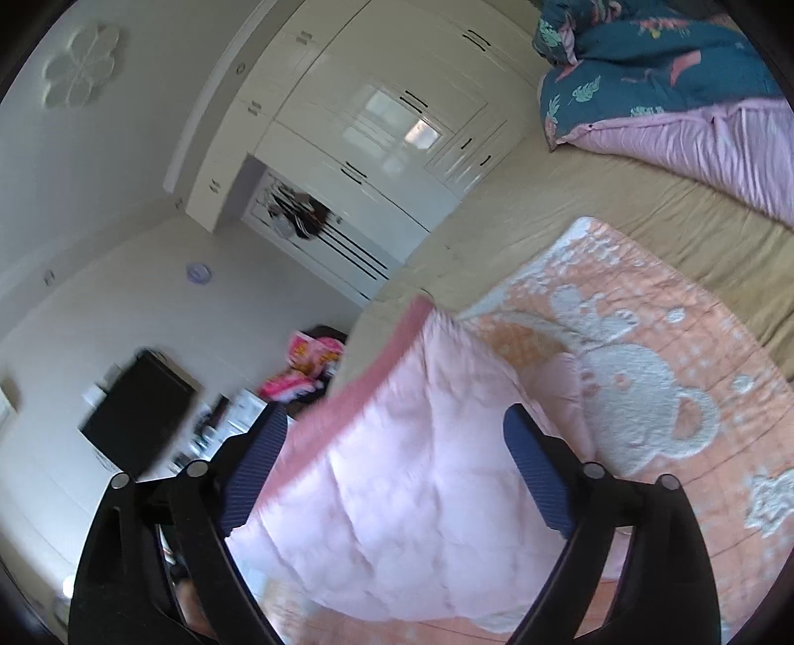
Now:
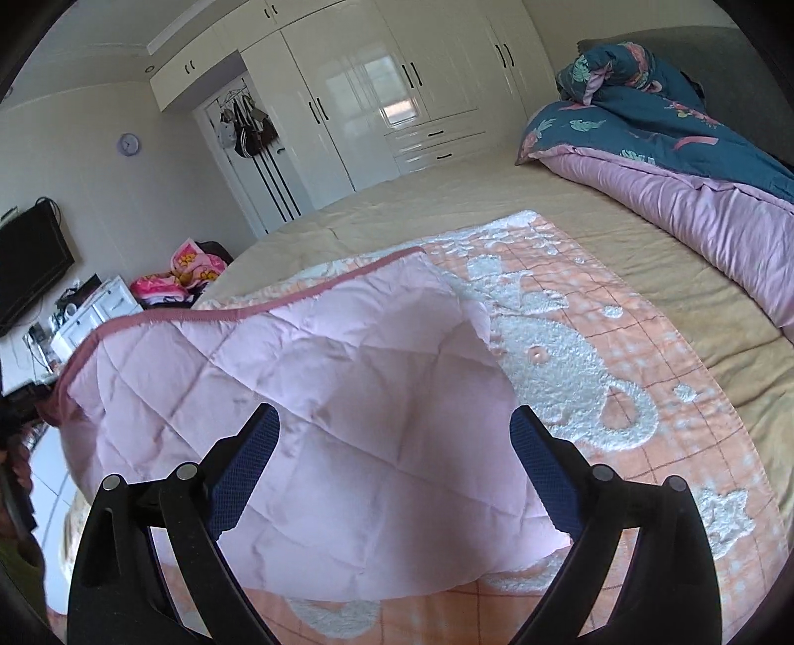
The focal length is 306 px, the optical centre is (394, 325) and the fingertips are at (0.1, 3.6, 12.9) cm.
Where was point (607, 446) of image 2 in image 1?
[677, 456]
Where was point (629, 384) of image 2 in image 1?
[695, 391]
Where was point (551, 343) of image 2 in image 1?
[630, 367]
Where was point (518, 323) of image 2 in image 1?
[602, 355]
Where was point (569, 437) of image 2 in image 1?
[647, 455]
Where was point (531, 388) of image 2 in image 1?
[619, 417]
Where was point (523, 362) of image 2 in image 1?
[612, 393]
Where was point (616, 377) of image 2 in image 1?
[684, 386]
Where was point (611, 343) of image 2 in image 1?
[678, 351]
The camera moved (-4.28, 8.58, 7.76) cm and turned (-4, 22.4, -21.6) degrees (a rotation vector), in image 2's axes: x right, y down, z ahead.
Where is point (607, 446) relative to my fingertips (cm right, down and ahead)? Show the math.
Same point in image 1: (677, 456)
Lens distortion: too large to triangulate
Estimated depth ≈ 17.8 cm
Right of the camera ≈ 16.2 cm
Down from the camera ≈ 9.2 cm
Offset = (right, down, depth) − fingertips = (16.2, 9.2, 17.8) − (0.1, 3.6, 12.9) = (16.1, 5.6, 4.9) cm
Would the fingertips close on that exact spot? no
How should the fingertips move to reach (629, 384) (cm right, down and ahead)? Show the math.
Same point in image 1: (695, 391)
Lens distortion: too large to triangulate
Estimated depth ≈ 20.8 cm
Right of the camera ≈ 20.9 cm
Down from the camera ≈ 5.2 cm
Offset = (right, down, depth) − fingertips = (20.9, 5.2, 20.8) − (0.1, 3.6, 12.9) = (20.8, 1.6, 7.9) cm
Would the fingertips close on that exact spot? no
